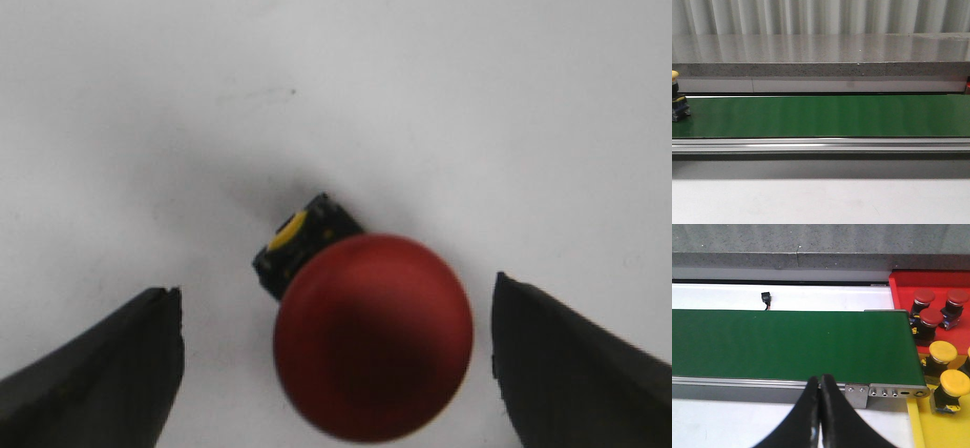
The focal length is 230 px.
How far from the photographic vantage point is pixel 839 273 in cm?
57.5

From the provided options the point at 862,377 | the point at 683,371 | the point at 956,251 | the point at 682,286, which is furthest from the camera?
the point at 682,286

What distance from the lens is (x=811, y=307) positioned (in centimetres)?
54.1

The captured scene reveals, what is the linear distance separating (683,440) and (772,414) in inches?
5.40

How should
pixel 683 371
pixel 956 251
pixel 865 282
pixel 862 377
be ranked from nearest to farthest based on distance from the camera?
1. pixel 862 377
2. pixel 683 371
3. pixel 956 251
4. pixel 865 282

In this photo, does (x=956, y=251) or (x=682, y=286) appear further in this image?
(x=682, y=286)

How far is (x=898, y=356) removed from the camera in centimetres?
34.6

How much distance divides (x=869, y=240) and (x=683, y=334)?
44.5cm

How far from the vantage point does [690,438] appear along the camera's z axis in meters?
0.35

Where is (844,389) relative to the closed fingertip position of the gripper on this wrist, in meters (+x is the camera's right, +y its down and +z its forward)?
(0.033, 0.052, 0.211)

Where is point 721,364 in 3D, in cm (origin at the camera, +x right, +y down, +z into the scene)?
(-14.9, 5.1, 35.4)

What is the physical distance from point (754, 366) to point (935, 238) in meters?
0.49

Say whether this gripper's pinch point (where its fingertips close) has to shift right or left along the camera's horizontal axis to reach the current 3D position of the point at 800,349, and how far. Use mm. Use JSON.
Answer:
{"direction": "left", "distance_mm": 33}

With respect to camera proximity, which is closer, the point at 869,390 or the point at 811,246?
the point at 869,390

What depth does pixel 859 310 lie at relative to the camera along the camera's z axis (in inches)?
20.57

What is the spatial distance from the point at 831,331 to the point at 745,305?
0.28m

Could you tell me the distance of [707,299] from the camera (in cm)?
58.9

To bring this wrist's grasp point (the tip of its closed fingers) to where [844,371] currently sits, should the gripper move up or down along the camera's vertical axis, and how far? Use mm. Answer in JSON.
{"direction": "down", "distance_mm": 27}

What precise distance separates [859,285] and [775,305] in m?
0.22

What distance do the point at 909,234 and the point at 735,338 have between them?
462 mm

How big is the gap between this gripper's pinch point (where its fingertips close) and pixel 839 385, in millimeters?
213

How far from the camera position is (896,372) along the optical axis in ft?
1.07

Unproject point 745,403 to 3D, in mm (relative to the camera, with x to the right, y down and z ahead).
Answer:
(-124, 120, 385)

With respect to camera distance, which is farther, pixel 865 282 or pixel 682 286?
pixel 682 286

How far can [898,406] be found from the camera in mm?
363

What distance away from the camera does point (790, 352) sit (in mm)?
362

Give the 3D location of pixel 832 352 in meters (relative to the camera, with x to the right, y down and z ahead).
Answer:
(0.020, 0.035, 0.357)
